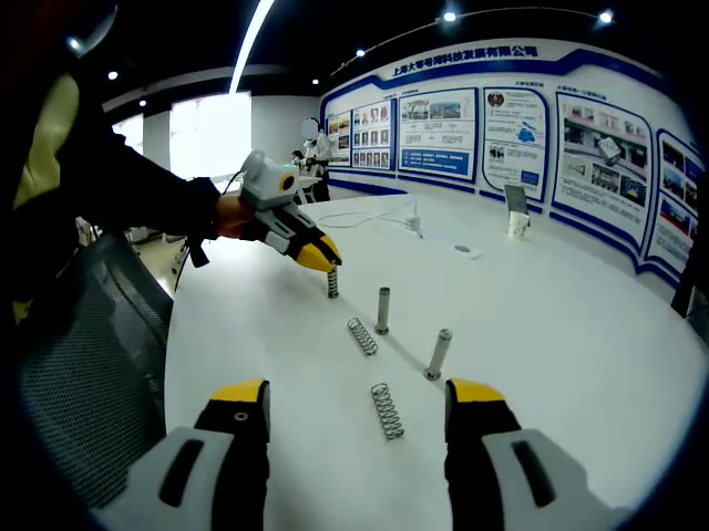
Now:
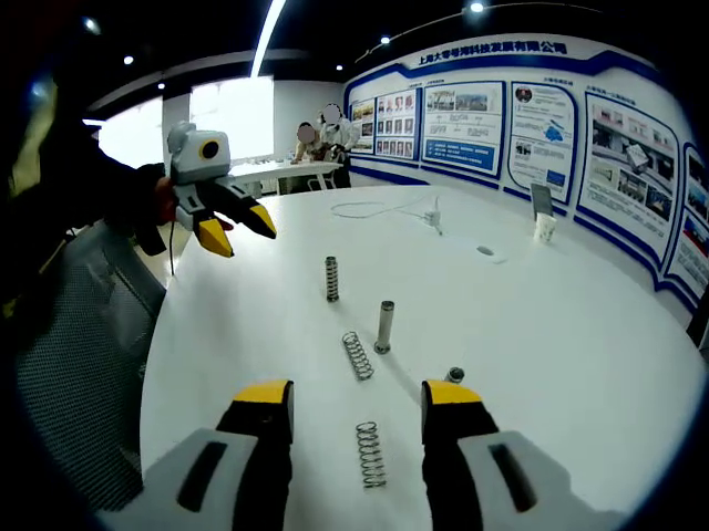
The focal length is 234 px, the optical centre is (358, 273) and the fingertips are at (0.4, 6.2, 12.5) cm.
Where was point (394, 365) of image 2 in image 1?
[396, 343]
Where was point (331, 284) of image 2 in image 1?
[332, 282]
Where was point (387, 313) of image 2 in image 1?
[384, 298]
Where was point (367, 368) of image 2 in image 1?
[372, 345]
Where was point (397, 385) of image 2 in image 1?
[400, 359]
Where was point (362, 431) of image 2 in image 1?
[376, 393]
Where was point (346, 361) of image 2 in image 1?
[352, 342]
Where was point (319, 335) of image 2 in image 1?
[326, 325]
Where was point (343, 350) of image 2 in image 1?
[349, 333]
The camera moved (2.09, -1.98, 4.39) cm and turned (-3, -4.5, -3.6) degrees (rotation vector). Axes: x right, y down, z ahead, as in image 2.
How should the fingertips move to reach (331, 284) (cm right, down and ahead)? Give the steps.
In image 1: (332, 282)
Lens distortion: small
Without the rotation = (332, 282) rotated by (3, 4.5, 3.6) degrees = (350, 269)
Parallax in x = 350 − 331 = 19 px
Pixels from centre = 350 − 358 = -8 px
Depth = (focal length × move right − pixels from centre × move ahead) ÷ parallax = (234 × 2.09 − (-8) × 4.39) ÷ 19 = (489.06 − (-35.12)) ÷ 19 = 524.18 ÷ 19 = 27.6 cm
Right of the camera = (x − centre x) × depth ÷ focal length = (331 − 358) × 27.6 ÷ 234 = -3.2 cm
Down from the camera = (y − centre y) × depth ÷ focal length = (284 − 273) × 27.6 ÷ 234 = 1.3 cm
From the fingertips = (right, down, depth) − fingertips = (-3.2, 1.3, 27.6) − (0.4, 6.2, 12.5) = (-3.6, -4.9, 15.1) cm
If I closed now, would that point be between the fingertips? no
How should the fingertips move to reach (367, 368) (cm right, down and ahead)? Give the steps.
In image 1: (372, 345)
Lens distortion: too large to triangulate
Depth ≈ 20.0 cm
Right of the camera ≈ 0.8 cm
Down from the camera ≈ 8.7 cm
From the fingertips = (right, down, depth) − fingertips = (0.8, 8.7, 20.0) − (0.4, 6.2, 12.5) = (0.4, 2.5, 7.5) cm
If I closed now, would that point be between the fingertips? no
